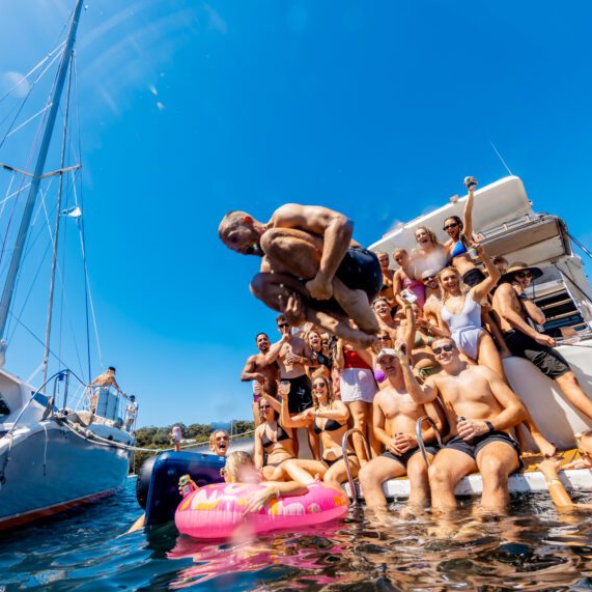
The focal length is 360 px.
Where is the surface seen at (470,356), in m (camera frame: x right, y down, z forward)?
(2.49, 0.86, 5.05)

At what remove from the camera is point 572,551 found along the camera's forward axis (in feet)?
7.39

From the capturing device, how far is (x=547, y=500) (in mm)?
3428

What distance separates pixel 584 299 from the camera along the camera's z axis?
9635 mm

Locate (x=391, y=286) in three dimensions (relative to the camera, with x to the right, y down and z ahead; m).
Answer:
(2.19, -0.21, 8.13)

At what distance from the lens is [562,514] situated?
3.07 m

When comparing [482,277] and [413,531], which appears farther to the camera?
[482,277]

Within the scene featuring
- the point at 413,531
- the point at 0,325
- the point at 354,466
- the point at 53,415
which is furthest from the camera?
the point at 0,325

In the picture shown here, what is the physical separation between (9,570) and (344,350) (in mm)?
5128

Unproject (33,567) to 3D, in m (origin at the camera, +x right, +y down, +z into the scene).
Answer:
(-3.03, 3.14, 4.04)

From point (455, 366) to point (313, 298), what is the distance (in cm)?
237

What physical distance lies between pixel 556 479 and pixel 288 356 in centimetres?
430

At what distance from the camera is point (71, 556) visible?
434 centimetres

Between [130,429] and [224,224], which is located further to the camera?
[130,429]

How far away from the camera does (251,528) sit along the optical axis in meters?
3.98

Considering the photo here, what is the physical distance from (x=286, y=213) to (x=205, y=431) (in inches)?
1664

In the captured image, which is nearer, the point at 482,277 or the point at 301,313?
the point at 301,313

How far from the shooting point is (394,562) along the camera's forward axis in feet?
8.00

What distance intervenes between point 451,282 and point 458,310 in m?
0.44

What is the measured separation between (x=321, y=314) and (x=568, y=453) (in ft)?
12.2

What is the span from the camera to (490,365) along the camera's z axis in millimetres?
4768

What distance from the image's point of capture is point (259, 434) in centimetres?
626

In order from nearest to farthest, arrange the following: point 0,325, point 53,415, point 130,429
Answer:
point 53,415, point 0,325, point 130,429
